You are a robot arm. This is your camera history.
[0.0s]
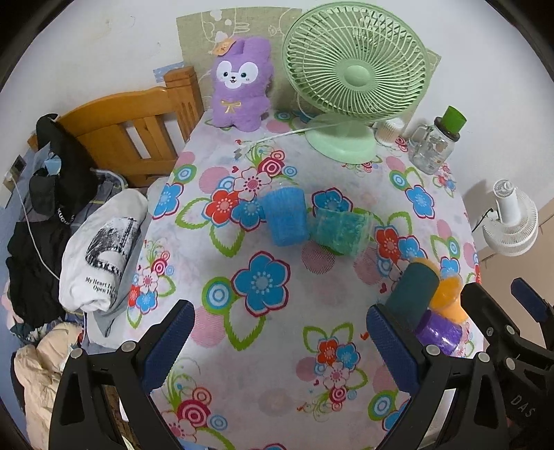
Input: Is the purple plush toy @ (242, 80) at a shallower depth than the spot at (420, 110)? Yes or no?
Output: yes
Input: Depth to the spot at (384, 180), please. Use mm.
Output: Approximately 400 mm.
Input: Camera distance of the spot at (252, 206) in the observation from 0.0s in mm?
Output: I'd estimate 356 mm.
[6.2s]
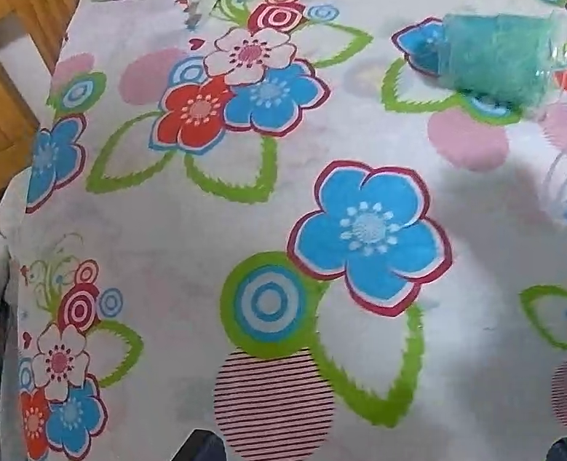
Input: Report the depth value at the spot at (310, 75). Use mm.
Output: It's roughly 308 mm from the lens.
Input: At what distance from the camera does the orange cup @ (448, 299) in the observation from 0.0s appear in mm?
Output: Approximately 246 mm.
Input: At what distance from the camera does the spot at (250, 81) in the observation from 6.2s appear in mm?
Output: I'd say 311 mm.
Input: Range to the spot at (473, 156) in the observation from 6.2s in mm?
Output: Roughly 258 mm from the viewpoint.
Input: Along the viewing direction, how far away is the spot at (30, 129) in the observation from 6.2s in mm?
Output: 583 mm from the camera.
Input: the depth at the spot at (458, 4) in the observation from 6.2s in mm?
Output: Close to 351 mm.
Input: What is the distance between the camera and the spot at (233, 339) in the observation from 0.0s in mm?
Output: Maybe 272 mm.
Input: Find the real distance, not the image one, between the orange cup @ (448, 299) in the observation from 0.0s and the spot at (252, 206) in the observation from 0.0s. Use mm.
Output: 364 mm or so.
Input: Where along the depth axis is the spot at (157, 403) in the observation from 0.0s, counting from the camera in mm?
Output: It's about 216 mm away.
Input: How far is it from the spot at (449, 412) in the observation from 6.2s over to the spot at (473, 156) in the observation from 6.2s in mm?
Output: Straight line: 158 mm.
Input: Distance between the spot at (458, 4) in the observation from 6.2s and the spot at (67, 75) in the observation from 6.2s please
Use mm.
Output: Approximately 349 mm.
